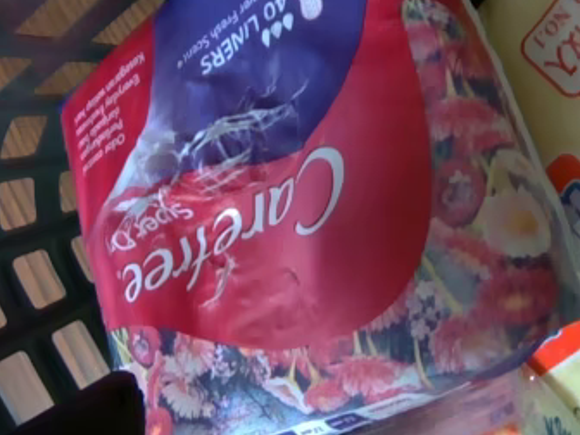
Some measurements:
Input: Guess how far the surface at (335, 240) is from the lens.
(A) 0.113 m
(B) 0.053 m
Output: A
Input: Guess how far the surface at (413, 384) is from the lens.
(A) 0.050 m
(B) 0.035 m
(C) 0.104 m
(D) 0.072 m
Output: C
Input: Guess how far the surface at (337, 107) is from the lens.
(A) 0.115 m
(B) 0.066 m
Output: A
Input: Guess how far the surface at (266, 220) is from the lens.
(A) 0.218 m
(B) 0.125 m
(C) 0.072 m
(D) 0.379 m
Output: B
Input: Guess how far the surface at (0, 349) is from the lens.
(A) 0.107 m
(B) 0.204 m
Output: B
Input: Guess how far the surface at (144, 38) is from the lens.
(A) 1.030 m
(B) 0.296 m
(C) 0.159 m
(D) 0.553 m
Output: C
